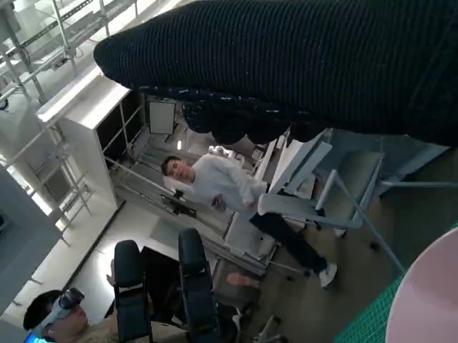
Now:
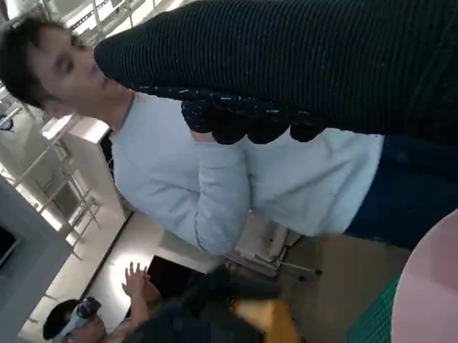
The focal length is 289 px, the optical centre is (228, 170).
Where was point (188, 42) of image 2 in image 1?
moved
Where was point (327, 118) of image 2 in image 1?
on the gripper
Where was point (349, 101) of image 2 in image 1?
on the gripper
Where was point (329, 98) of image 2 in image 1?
on the gripper
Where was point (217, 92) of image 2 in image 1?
on the gripper
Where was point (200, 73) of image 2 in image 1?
on the gripper
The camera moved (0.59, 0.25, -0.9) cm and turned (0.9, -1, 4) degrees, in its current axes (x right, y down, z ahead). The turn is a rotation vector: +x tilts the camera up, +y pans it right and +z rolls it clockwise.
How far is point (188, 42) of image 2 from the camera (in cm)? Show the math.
Match in image 1: it moved, so can't triangulate
Depth by eye ≈ 8.3 cm
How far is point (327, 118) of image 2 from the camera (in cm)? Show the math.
Match in image 1: it moves with the camera, so can't triangulate
Depth by eye ≈ 7.9 cm
